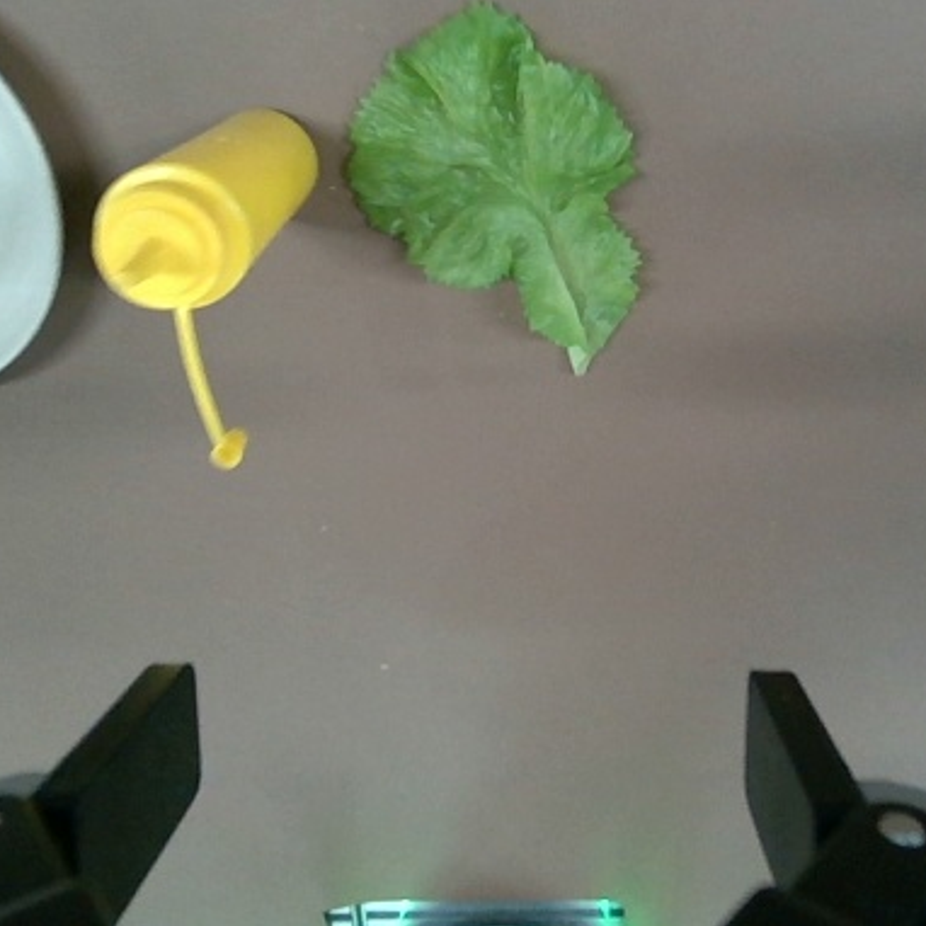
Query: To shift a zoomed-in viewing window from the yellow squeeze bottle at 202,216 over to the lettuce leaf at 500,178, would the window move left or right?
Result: right
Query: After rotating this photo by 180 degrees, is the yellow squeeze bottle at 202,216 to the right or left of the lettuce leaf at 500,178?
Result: right
